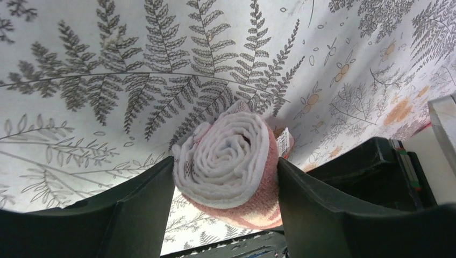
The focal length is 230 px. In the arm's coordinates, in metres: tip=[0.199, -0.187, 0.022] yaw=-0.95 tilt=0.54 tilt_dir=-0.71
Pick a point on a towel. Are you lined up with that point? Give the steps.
Towel: at (227, 157)
Where the gripper would land: (224, 161)
Error right in the picture ~ -0.004 m
Error up in the picture ~ 0.018 m
Picture right, in the arm's axes = (cos(yaw), sin(yaw)) = (cos(-0.95), sin(-0.95)) = (0.582, -0.813)
Picture up, in the arm's axes = (-sin(yaw), cos(yaw)) = (0.813, 0.582)
Move = error right * picture right + error up * picture up = -0.004 * (0.582, -0.813) + 0.018 * (0.813, 0.582) = (0.012, 0.014) m
Goal = tip + move = (0.199, -0.187) + (0.012, 0.014) = (0.211, -0.173) m
Length of the move = sqrt(0.012**2 + 0.014**2) = 0.018 m
Lined up (within 0.02 m)? 0.018 < 0.02, so yes
